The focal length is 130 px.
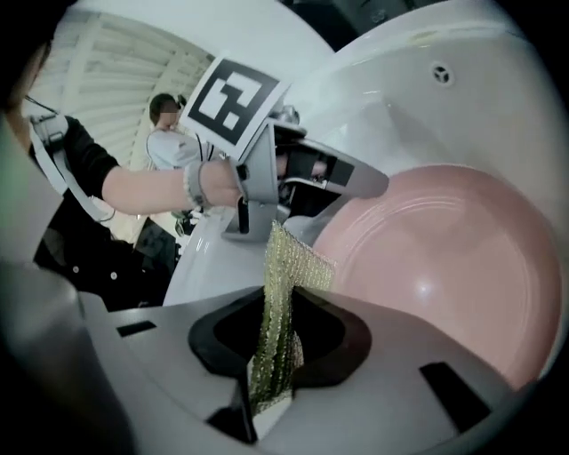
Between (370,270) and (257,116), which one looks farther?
(370,270)

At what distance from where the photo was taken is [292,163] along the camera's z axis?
0.10 meters

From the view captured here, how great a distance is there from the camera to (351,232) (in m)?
0.15

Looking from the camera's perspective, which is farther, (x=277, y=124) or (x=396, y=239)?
(x=396, y=239)

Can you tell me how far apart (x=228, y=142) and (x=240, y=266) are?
12.0cm

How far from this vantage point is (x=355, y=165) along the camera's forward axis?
0.323 ft

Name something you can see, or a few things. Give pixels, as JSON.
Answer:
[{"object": "gold mesh scrubber", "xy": [287, 262]}]

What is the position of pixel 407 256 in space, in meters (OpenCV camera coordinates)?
(0.127, 0.035, 0.107)

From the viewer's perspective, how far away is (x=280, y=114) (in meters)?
0.09

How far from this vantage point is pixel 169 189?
141 millimetres

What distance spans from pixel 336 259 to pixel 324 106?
0.33 meters

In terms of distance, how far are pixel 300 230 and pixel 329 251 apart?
7.5cm

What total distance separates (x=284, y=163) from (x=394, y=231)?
0.453 ft

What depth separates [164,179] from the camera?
0.14 m

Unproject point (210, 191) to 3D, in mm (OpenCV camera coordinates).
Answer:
(-84, -35, 138)

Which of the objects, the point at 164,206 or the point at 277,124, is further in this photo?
the point at 164,206

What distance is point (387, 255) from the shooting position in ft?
0.40

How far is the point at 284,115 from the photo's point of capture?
0.09m
